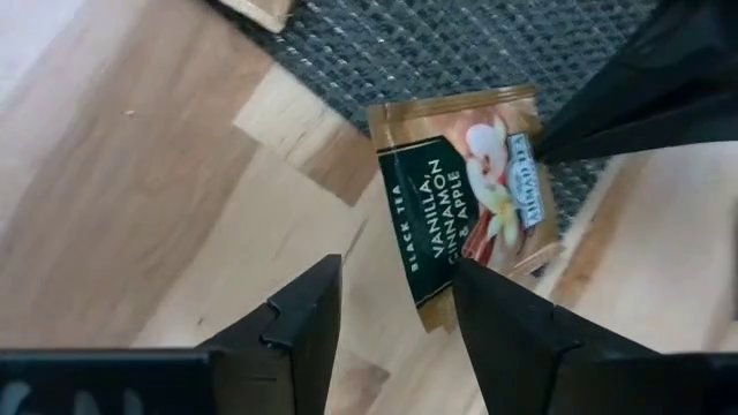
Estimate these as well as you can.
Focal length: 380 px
[request] remaining end effector advance to the tan sachet? Tell me briefly.
[reply] 19 mm forward.
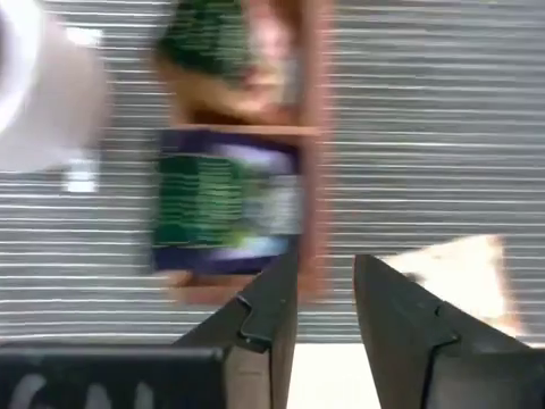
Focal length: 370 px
[request] remaining end effector advance to the white plant pot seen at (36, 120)? Tell me briefly.
[reply] 76 mm forward.
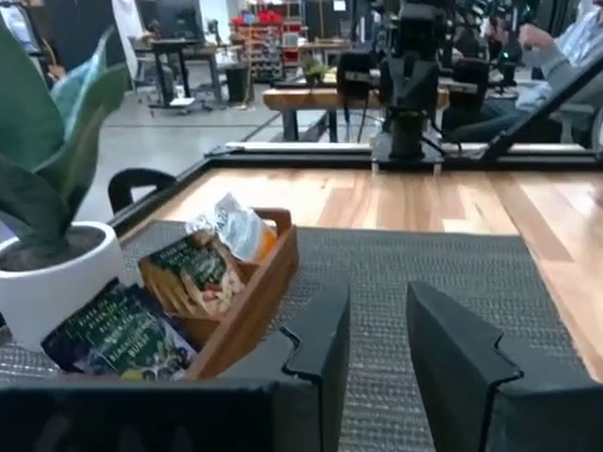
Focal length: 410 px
[request] remaining end effector advance to the white plant pot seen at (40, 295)? Tell me briefly.
[reply] 173 mm forward.
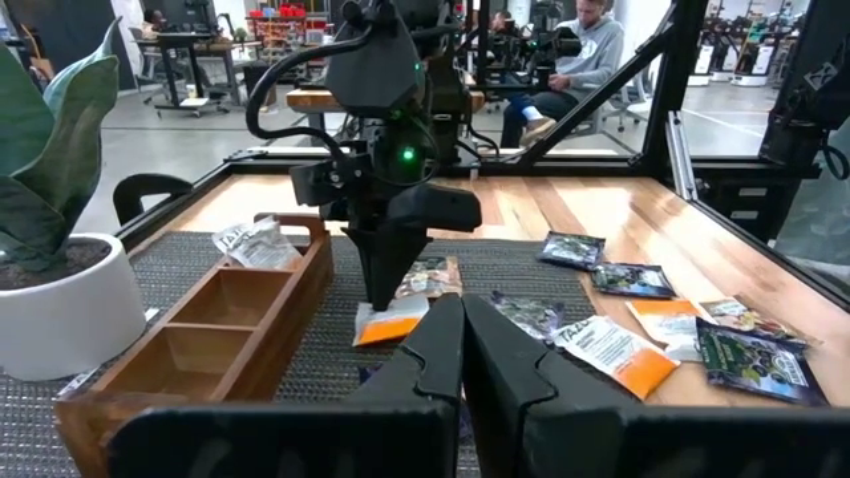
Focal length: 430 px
[request] remaining end effector advance to the white pot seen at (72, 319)? Tell me briefly.
[reply] 168 mm forward.
